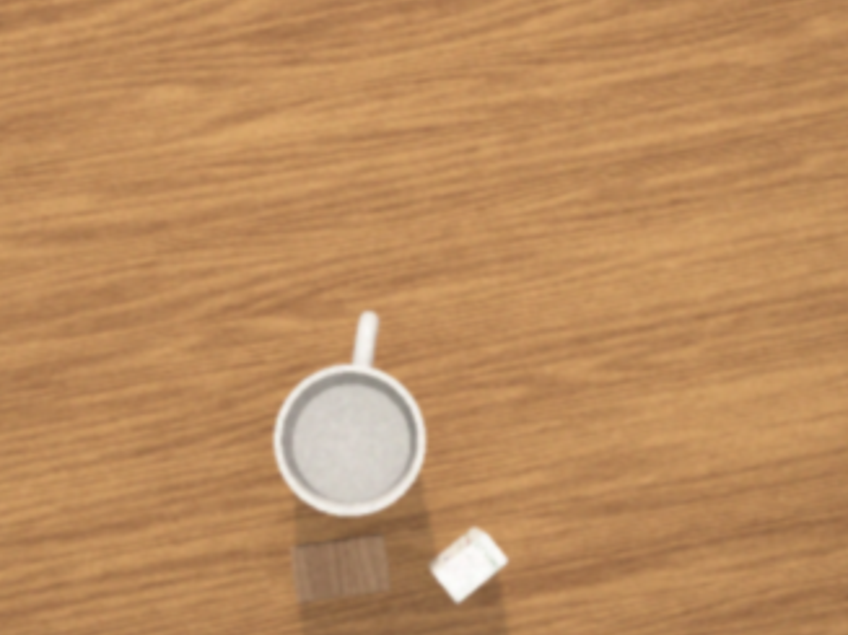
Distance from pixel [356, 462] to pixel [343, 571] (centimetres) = 6.1
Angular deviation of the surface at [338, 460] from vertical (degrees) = 90
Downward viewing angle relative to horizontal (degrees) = 81
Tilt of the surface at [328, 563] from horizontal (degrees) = 0
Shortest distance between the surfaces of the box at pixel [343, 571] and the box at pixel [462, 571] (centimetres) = 2.3
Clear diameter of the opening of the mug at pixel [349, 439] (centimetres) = 7.0
